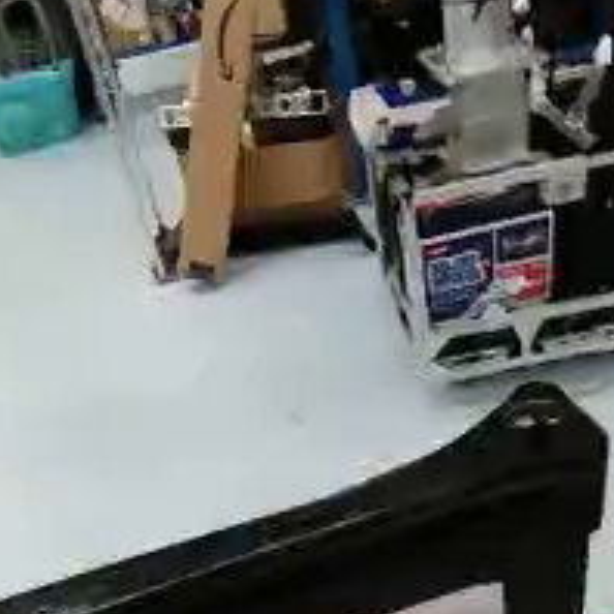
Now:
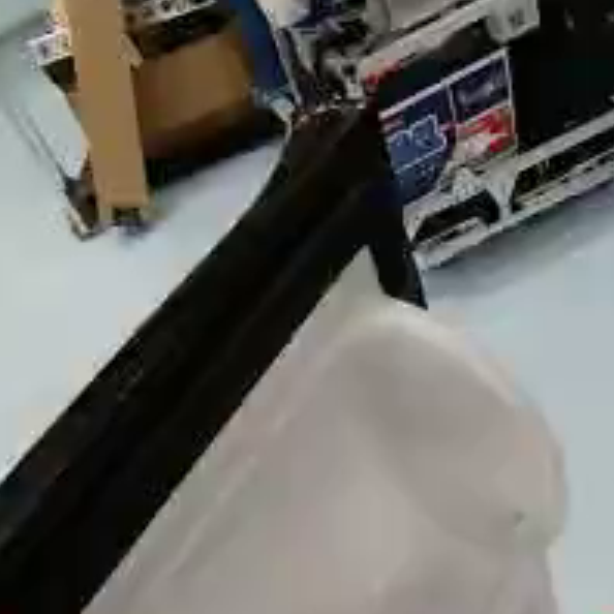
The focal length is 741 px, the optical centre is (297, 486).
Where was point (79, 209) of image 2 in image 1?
[162, 256]
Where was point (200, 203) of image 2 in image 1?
[267, 272]
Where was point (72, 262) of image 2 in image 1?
[141, 302]
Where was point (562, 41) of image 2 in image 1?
[603, 217]
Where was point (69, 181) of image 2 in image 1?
[162, 230]
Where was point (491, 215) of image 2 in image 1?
[513, 350]
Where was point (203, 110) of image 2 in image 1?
[294, 199]
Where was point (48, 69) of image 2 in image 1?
[169, 133]
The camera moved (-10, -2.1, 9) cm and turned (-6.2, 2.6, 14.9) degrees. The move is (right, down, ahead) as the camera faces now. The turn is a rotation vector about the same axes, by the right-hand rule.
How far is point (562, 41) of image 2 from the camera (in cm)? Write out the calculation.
Match in image 1: (603, 217)
Lens distortion: small
Corrected for the turn = (603, 217) rotated by (6.2, -2.6, -14.9) degrees = (487, 59)
Shift in x = 487 - 562 = -75 px
Pixels from centre = 487 - 297 = 190 px
Depth = (focal length * move right - pixels from centre * move ahead) / shift = (741 * (-10) - 190 * 9) / (-75) = (-7410 - 1710) / (-75) = -9120 / (-75) = 121.6 cm
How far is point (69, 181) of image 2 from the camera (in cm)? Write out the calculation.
Match in image 1: (162, 230)
Lens distortion: small
Corrected for the turn = (162, 230) rotated by (6.2, -2.6, -14.9) degrees = (45, 185)
Shift in x = 45 - 69 = -24 px
Pixels from centre = 45 - 297 = -252 px
Depth = (focal length * move right - pixels from centre * move ahead) / shift = (741 * (-10) - (-252) * 9) / (-24) = (-7410 - (-2268)) / (-24) = -5142 / (-24) = 214.2 cm
